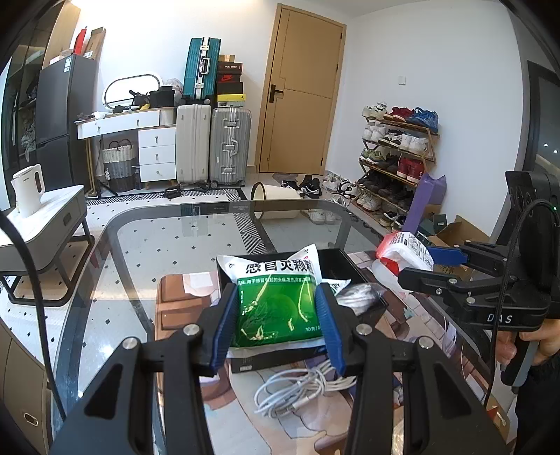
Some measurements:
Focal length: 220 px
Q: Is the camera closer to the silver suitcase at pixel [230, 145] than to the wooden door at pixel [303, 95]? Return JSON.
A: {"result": true}
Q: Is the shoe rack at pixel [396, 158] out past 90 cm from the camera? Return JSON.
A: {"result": true}
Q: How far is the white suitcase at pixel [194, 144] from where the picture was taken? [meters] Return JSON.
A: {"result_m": 1.609}
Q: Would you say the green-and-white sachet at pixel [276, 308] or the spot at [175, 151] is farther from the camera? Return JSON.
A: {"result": "spot at [175, 151]"}
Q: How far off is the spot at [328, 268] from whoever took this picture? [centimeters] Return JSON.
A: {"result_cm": 31.0}
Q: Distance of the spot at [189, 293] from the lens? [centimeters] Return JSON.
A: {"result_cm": 28.2}
